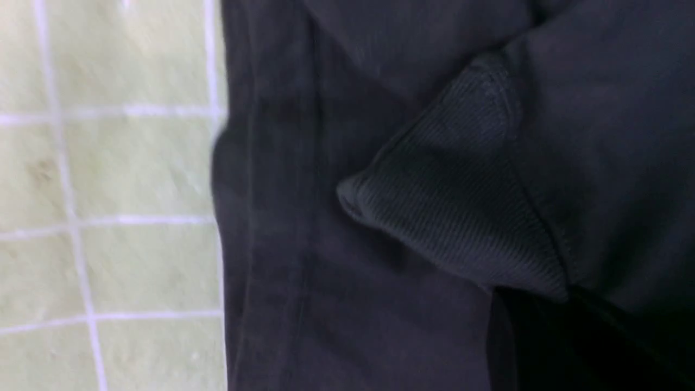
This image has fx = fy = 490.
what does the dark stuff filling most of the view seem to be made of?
it seems to be made of woven or knitted fabric.
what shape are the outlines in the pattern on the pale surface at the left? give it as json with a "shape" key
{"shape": "rectangular"}
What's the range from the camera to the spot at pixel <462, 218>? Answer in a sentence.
I'd say 12.2 centimetres.
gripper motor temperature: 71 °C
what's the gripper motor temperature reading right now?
the gripper motor temperature is 71 °C.
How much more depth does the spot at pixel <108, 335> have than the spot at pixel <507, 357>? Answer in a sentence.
The spot at pixel <108, 335> is farther by 7.9 centimetres.
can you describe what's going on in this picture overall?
it's a close-up of dark, rumpled cloth, with a folded piece sticking out near the middle. the cloth lies over a pale yellowish surface marked with a grid of white lines, which shows along the left side. the right side is quite dark and a bit blurry.
